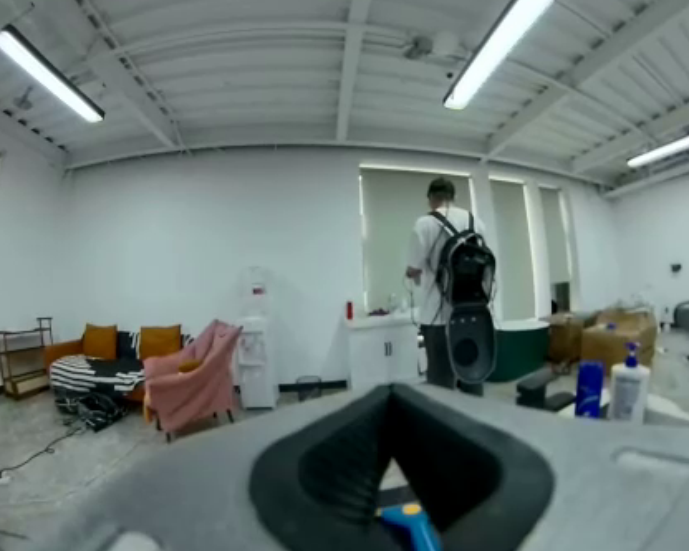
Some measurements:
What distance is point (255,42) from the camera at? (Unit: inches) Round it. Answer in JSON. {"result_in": 53}
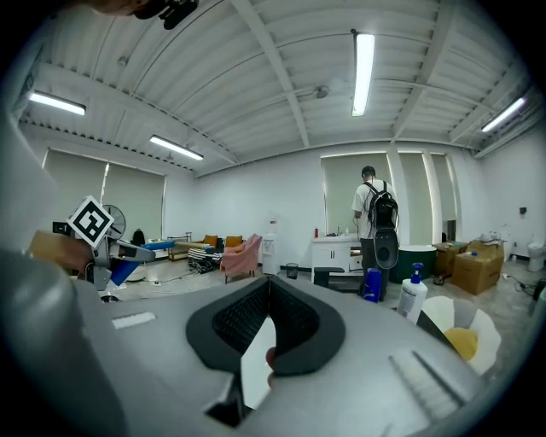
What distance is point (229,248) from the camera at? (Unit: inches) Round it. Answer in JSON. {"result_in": 92}
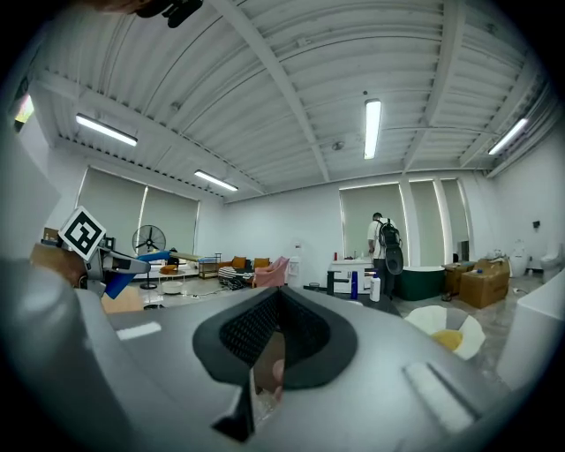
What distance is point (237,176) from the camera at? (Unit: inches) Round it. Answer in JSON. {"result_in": 116}
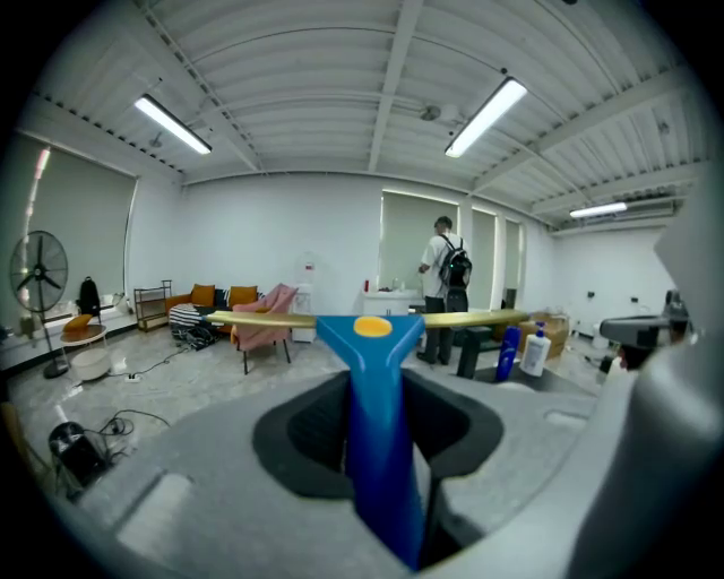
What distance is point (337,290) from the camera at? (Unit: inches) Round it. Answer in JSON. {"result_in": 105}
